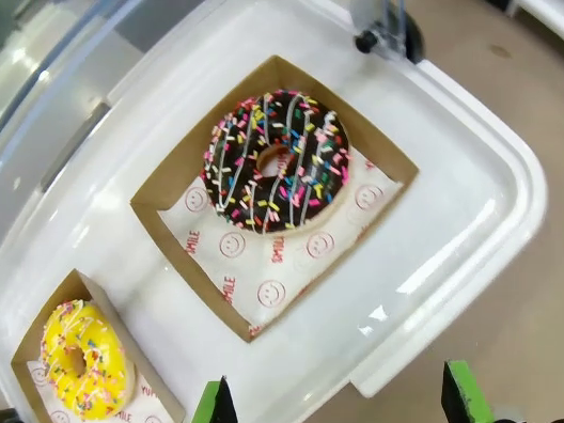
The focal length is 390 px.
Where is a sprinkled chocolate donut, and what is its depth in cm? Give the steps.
Location: (285, 121)
Opposite edges: (206, 188), (346, 136)
Size in pixels = sqrt((346 - 206)**2 + (188 - 136)**2) = 149 px
Physical size ~ 9.0 cm
Depth = focal length * physical size / size in pixels = 390 * 9.0 / 149 = 23.6 cm
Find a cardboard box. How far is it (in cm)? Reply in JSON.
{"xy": [169, 181], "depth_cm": 25.0}
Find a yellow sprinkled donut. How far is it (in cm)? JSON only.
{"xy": [91, 373], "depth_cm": 23.2}
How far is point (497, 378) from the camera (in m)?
0.228
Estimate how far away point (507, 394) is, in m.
0.225
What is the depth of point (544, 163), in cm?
23.3
